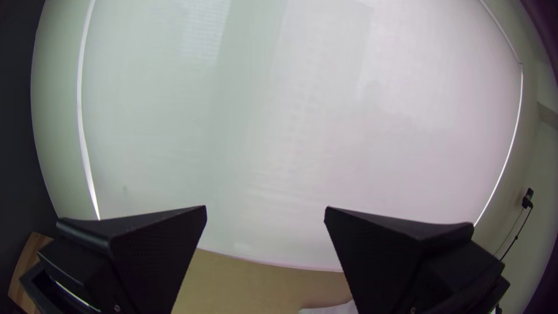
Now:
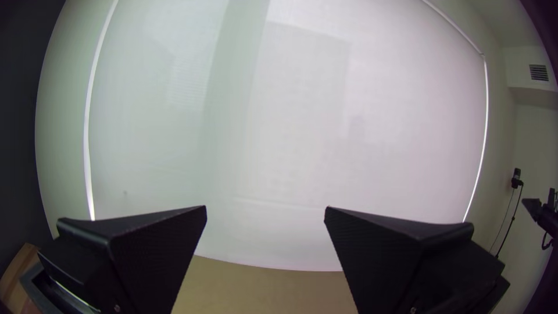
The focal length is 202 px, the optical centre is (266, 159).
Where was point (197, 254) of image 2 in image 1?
[200, 248]
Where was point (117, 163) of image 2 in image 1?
[113, 155]
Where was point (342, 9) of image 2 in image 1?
out of view
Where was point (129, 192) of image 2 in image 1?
[130, 185]
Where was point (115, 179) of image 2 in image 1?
[113, 172]
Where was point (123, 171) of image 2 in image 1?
[121, 163]
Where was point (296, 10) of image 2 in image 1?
out of view
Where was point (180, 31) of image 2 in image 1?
out of view
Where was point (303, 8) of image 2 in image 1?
out of view
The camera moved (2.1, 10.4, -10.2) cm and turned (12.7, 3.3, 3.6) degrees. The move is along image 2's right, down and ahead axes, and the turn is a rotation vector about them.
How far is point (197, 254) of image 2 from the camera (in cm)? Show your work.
Match in image 1: (200, 248)
Lens distortion: too large to triangulate
Estimated depth ≈ 60.3 cm
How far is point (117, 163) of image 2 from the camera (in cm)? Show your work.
Match in image 1: (113, 155)
Lens distortion: too large to triangulate
Estimated depth ≈ 53.5 cm
